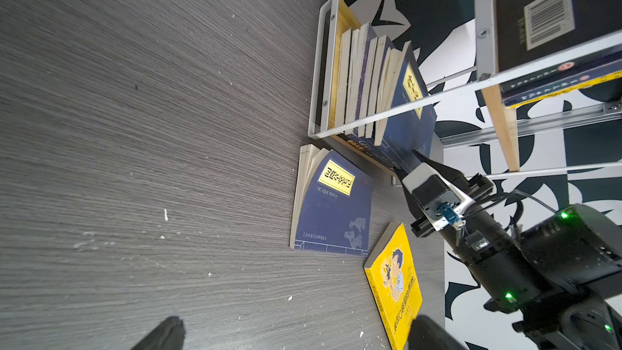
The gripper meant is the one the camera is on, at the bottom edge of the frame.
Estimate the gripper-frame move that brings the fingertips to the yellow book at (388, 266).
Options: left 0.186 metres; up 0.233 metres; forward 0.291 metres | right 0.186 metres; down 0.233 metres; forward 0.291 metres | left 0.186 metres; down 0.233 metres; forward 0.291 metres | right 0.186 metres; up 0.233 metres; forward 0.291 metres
right 0.186 metres; down 0.233 metres; forward 0.291 metres
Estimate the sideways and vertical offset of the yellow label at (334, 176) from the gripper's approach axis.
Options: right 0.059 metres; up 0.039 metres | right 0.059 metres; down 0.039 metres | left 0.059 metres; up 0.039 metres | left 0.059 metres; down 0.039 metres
right 0.059 metres; down 0.039 metres
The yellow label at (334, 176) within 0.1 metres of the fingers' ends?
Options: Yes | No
No
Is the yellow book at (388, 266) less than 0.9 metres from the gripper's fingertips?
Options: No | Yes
Yes
